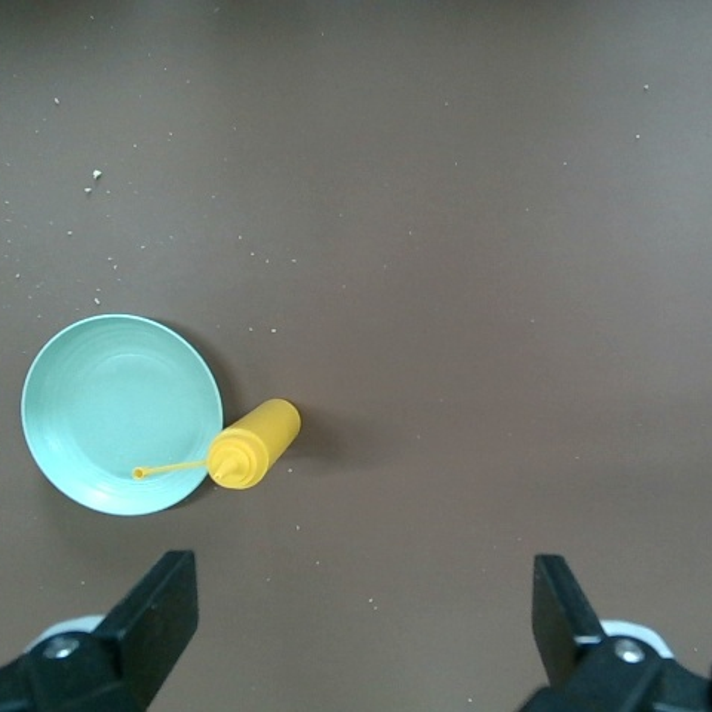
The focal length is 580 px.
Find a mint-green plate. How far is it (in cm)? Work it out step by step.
Location: (119, 393)
Opposite edges: (88, 505), (152, 320)
Span in the image = √((152 − 88)² + (505 − 320)²) = 196 px
Real span ≈ 19.6 cm
Distance = focal length × real span ÷ span in the image = 580 × 19.6 ÷ 196 = 58.0 cm
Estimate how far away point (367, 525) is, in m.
0.585
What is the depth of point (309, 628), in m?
0.598
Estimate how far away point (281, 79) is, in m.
0.543
